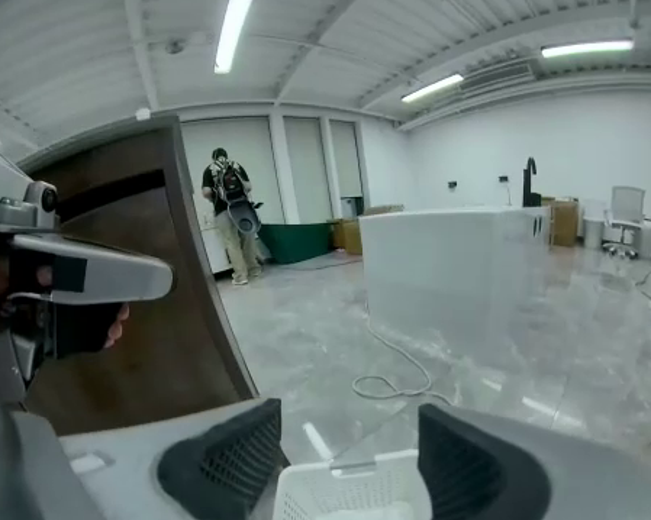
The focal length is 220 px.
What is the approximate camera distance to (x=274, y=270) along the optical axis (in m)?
3.146

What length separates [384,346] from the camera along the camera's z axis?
3.089ft

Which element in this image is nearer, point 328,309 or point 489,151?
point 328,309

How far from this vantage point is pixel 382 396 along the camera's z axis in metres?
0.644

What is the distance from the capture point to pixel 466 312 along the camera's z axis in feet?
2.330

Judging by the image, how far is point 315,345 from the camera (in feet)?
3.476

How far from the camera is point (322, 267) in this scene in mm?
2855

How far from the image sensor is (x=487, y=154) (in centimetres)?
353.3

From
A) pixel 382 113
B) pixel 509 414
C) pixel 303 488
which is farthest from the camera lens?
pixel 382 113

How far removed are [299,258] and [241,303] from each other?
1658 millimetres

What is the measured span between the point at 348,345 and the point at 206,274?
866mm

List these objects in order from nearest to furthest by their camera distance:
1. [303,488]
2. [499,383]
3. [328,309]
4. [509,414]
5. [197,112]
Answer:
[303,488]
[509,414]
[499,383]
[328,309]
[197,112]

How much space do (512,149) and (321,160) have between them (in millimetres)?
3629

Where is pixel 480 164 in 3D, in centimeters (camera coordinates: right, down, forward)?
(302.0, -202.5, 371.6)

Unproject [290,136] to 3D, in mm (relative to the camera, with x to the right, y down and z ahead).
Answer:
(-664, -2302, 3945)

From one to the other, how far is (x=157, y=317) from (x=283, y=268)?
2.954 meters

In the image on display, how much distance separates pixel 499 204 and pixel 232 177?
178.32 inches

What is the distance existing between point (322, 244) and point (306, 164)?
5.418 feet

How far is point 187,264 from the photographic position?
0.868 ft

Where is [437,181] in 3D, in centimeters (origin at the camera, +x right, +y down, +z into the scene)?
(254.2, -189.2, 471.6)

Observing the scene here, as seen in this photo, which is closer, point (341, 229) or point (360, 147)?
point (341, 229)

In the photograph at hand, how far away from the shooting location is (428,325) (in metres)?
0.875

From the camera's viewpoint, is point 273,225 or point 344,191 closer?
point 273,225
